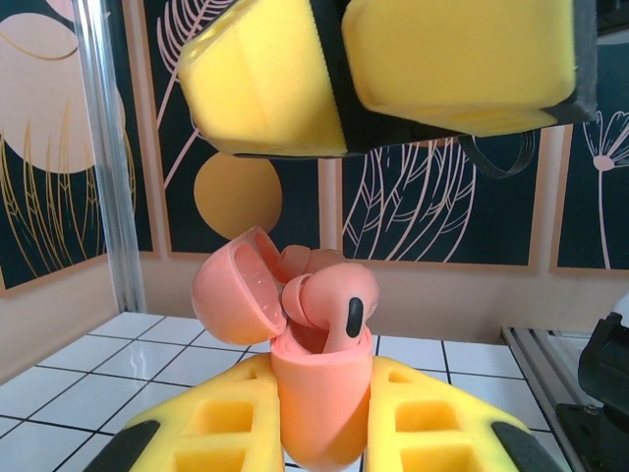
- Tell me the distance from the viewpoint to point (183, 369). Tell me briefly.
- 56.0 cm.
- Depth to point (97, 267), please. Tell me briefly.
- Roughly 75.3 cm from the viewpoint.
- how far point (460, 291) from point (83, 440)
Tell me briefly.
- Estimated: 58.0 cm.
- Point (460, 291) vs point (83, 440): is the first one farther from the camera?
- Yes
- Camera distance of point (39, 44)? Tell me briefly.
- Estimated at 62.1 cm.
